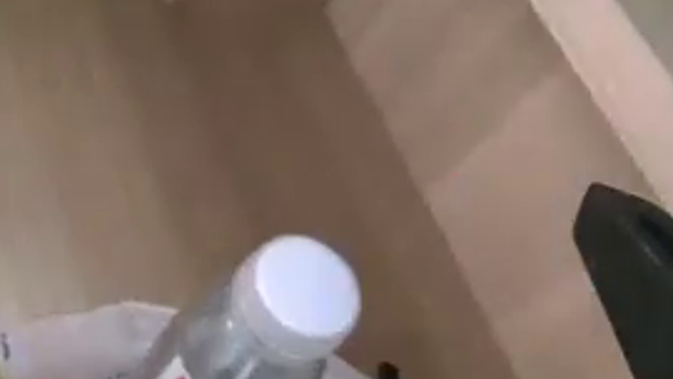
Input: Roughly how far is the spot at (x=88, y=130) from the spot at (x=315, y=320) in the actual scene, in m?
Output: About 0.251 m apart.
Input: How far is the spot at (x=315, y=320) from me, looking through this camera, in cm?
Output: That's 30.3 cm.
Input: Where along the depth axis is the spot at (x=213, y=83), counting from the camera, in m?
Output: Close to 0.563 m.
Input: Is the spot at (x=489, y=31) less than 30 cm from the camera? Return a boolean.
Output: False
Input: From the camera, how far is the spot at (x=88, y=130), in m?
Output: It's roughly 0.489 m from the lens.
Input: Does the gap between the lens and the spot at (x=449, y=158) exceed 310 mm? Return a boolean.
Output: True
